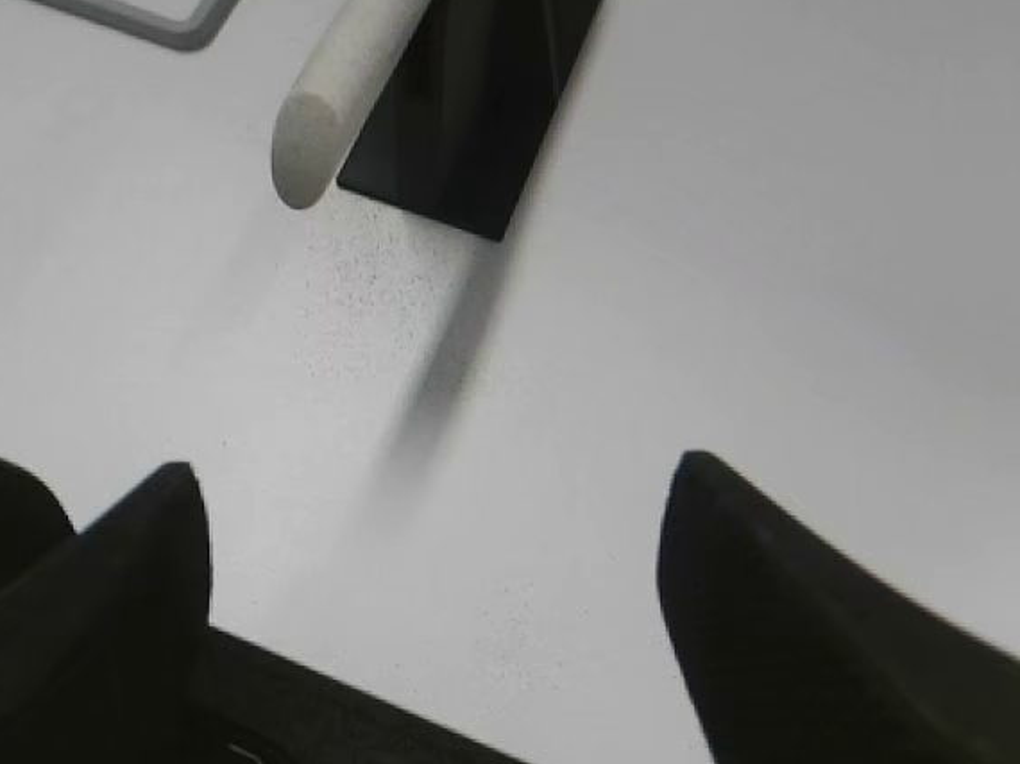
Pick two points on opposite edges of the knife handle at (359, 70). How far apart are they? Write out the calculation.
Actual span ≈ 2.1 cm
Endpoints: (316, 47), (385, 84)
Span in pixels = √((385 - 316)² + (84 - 47)²) = 78 px
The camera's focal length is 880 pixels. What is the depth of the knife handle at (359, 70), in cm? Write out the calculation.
Depth = focal length × actual span / span in pixels = 880 × 2.1 / 78 = 23.7 cm
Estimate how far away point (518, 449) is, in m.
0.348
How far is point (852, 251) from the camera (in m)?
0.392
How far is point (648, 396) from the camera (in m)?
0.360
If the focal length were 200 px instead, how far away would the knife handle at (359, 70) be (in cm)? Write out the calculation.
Depth = focal length × actual span / span in pixels = 200 × 2.1 / 78 = 5.4 cm
